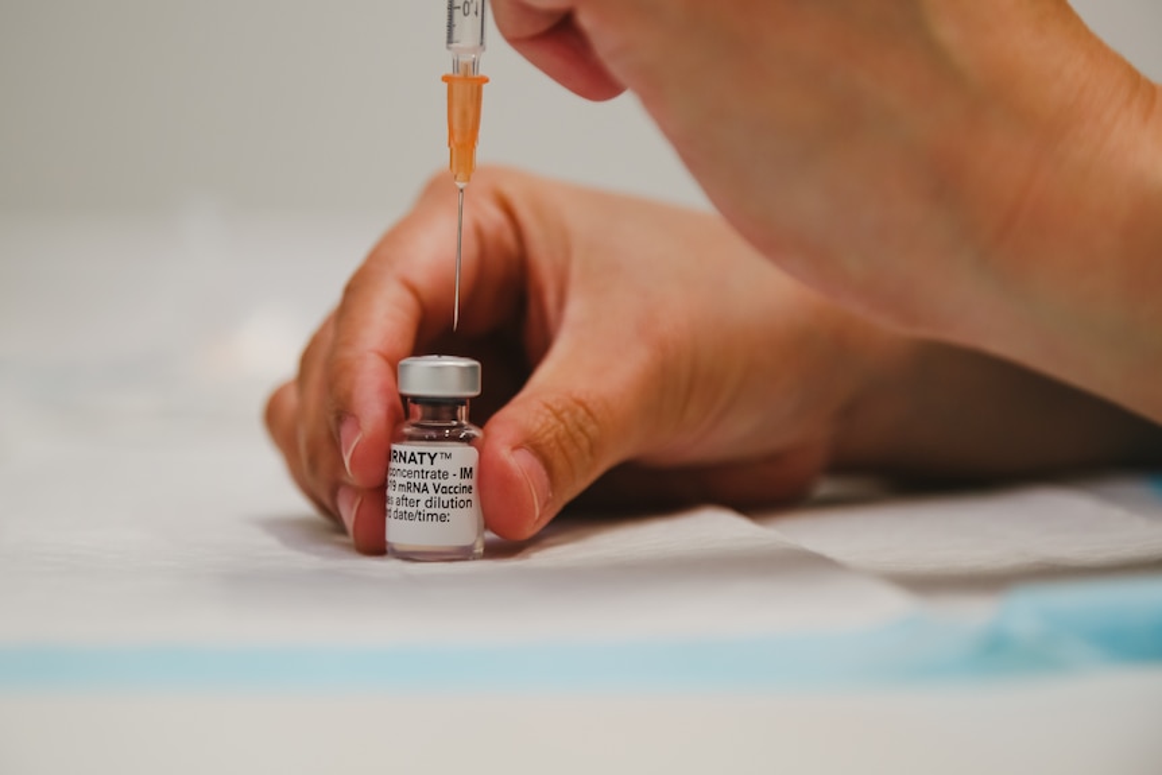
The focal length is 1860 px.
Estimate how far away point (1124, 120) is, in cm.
29.8
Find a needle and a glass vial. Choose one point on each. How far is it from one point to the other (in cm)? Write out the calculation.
Needle: at (459, 254), depth: about 32.0 cm
Glass vial: at (436, 464), depth: about 29.6 cm
Offset in the image plane: about 3.5 cm
Depth offset = 32.0 - 29.6 = 2.4 cm
Distance = sqrt(offset in the image plane^2 + depth offset^2) = sqrt(3.5^2 + 2.4^2) = 4.2 cm
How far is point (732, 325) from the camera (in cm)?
35.6
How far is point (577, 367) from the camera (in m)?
0.321
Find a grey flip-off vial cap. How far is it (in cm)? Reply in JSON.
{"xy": [440, 376], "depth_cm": 30.0}
